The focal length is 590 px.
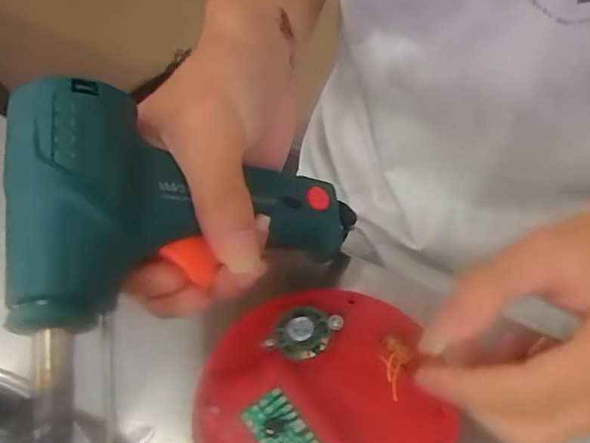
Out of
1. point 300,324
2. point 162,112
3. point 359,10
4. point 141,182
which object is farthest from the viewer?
point 359,10

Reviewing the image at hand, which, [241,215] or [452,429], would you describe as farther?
[452,429]

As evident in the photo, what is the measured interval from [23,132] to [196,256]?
7.4 centimetres

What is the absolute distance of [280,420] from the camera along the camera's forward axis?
0.846 feet

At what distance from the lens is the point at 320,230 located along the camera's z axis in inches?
11.29

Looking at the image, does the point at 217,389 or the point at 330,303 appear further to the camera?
the point at 330,303

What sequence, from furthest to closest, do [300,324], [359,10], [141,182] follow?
[359,10], [300,324], [141,182]

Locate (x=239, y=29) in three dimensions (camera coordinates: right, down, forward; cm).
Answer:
(-2.4, -8.8, 28.8)

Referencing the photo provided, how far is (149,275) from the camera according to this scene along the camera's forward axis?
23.0 centimetres

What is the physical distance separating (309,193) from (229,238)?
0.07m

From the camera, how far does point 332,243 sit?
0.948 feet

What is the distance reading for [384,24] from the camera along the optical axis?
0.33 m

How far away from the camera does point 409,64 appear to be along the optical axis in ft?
1.10

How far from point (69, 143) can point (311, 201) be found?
4.49 inches

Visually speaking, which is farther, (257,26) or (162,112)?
(257,26)

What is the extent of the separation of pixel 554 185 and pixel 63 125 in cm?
26.4

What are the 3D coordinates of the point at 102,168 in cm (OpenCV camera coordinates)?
(-6.6, -1.7, 21.6)

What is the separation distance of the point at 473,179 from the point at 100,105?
210mm

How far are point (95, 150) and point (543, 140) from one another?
22.0 centimetres

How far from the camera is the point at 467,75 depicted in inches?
12.23

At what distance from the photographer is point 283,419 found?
10.16 inches

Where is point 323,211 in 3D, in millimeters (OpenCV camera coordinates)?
(15, -4, 286)

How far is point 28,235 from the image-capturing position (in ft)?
0.66
